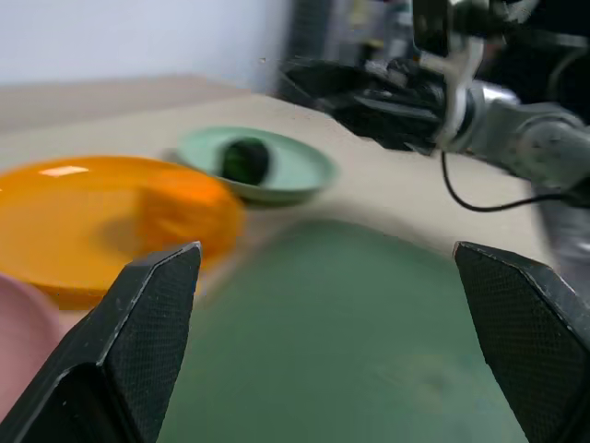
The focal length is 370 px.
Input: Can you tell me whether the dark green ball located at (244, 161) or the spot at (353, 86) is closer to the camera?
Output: Should be the spot at (353, 86).
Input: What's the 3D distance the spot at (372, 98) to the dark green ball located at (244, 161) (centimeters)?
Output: Roughly 16.6 centimeters.
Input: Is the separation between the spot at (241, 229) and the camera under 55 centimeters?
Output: Yes
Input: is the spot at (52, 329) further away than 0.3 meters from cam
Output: No
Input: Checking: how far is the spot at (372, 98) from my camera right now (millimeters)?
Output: Close to 259 millimeters.
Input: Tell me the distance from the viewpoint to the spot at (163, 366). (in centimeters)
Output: Roughly 7.5 centimeters from the viewpoint.
